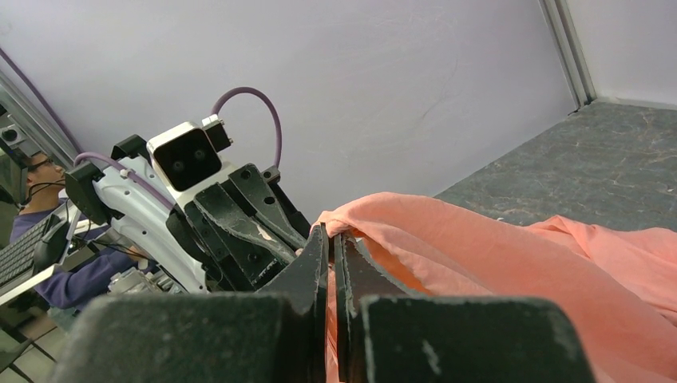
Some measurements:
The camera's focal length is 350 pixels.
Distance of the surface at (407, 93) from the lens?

~74.2 cm

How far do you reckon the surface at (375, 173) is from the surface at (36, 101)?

~71.3 cm

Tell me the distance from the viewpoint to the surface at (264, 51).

~69.6 cm

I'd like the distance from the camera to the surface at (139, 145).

~43.6 cm

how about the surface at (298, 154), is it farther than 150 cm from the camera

no

